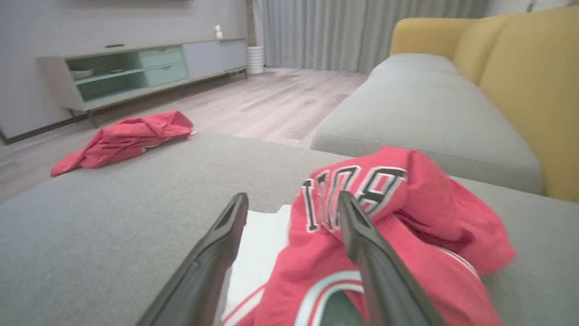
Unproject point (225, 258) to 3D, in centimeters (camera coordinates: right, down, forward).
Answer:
(-2.3, 2.8, 8.1)

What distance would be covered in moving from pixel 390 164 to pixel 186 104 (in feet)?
7.525

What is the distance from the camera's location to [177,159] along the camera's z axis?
427 millimetres

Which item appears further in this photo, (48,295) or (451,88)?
(451,88)

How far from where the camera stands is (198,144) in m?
0.493

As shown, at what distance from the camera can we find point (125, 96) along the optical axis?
176.4cm

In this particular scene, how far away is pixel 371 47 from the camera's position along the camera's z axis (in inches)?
126.25

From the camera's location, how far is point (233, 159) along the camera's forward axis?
1.371 ft

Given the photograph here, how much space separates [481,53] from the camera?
4.014 feet

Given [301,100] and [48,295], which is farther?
[301,100]

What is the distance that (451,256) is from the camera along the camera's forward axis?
162 mm

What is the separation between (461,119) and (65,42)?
2584mm

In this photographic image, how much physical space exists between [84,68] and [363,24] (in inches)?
129.17

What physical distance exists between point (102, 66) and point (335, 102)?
6.340ft

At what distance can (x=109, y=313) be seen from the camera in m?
0.201

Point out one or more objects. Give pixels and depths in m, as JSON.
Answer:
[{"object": "low cabinet", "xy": [136, 68], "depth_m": 1.843}]

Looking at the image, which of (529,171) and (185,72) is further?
(185,72)

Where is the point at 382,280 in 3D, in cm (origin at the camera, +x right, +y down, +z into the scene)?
(2.8, 2.9, 6.6)
